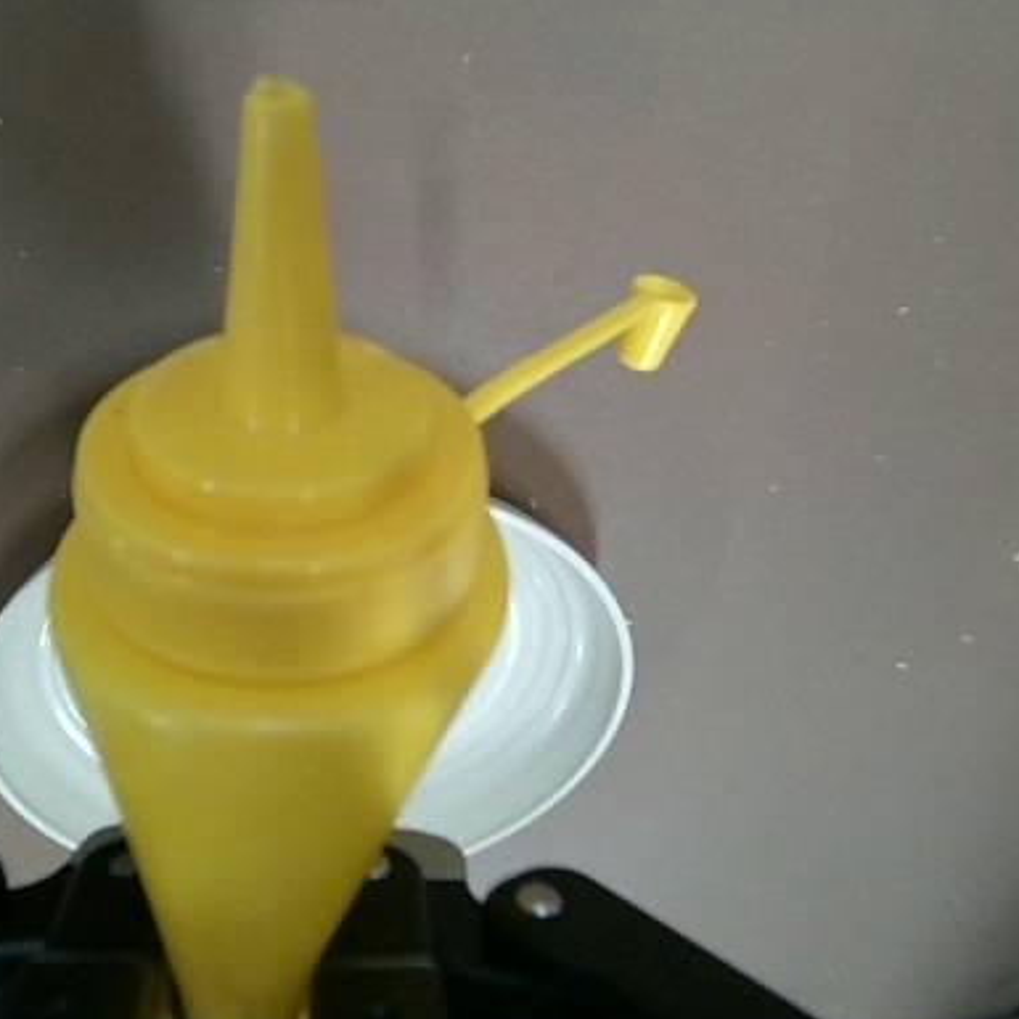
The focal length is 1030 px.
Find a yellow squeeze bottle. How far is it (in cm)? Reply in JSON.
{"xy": [276, 583], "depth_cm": 9.2}
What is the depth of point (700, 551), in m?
0.327
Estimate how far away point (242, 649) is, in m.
0.093
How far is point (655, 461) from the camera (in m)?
0.301
